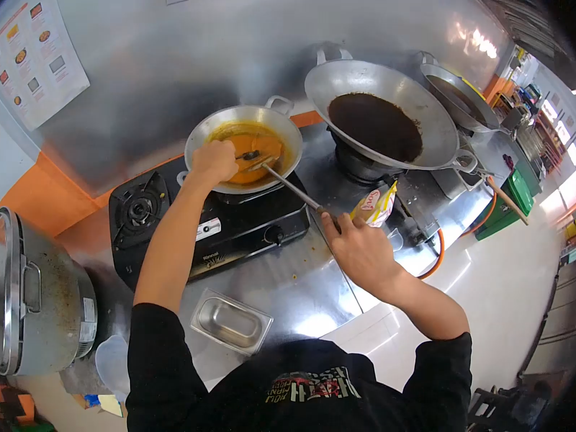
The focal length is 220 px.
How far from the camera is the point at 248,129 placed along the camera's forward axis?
1.969 ft

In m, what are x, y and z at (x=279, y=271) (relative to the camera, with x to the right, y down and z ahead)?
(-0.024, 0.154, 0.601)

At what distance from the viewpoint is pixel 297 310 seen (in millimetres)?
560

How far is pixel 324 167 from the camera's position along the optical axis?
35.28 inches

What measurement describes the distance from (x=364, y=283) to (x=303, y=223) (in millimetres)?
328

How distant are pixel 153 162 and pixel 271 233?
54.1 centimetres

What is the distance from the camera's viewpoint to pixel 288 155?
0.55m

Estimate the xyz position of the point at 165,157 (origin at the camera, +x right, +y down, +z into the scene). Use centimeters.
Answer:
(-46.5, -22.8, 73.5)

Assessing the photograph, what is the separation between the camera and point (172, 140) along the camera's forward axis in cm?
73.7

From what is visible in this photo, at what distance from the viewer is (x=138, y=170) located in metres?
0.68

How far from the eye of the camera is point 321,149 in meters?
0.89

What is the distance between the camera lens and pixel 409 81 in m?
0.61

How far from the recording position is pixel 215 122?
56.0cm

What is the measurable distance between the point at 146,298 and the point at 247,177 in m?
0.38

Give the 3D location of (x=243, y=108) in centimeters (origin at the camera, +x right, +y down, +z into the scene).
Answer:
(-12.8, -31.7, 59.1)
